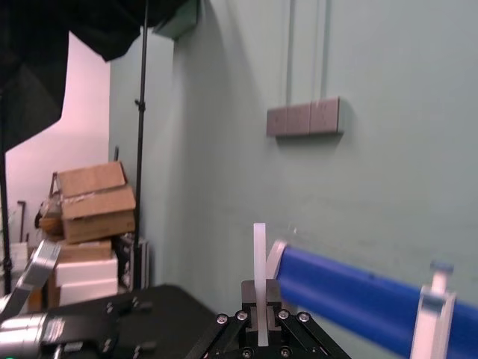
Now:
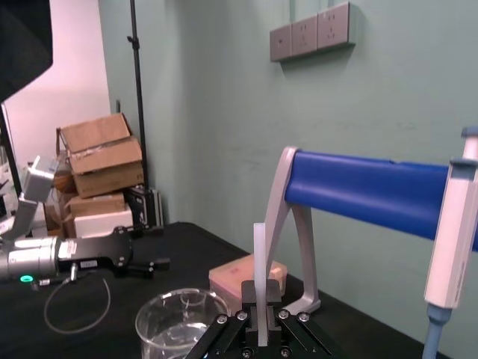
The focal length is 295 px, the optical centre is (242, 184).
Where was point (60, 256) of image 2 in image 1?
[45, 337]
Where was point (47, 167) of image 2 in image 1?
[49, 254]
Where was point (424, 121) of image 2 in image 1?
[406, 210]
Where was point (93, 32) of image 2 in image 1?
[102, 83]
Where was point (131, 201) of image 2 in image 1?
[118, 249]
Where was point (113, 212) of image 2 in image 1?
[98, 260]
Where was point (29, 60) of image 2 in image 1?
[39, 114]
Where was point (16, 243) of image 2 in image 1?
[4, 323]
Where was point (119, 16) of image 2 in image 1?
[129, 72]
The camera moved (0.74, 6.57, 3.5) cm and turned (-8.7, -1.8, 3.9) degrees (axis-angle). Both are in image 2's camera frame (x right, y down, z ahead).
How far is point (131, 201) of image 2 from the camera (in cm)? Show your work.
In image 1: (118, 249)
Lens distortion: small
Without the rotation = (118, 249) rotated by (8.7, 1.8, -3.9) degrees = (135, 210)
Parallax in y = 210 - 201 = 9 px, too small to triangulate
Depth by eye ≈ 183.1 cm
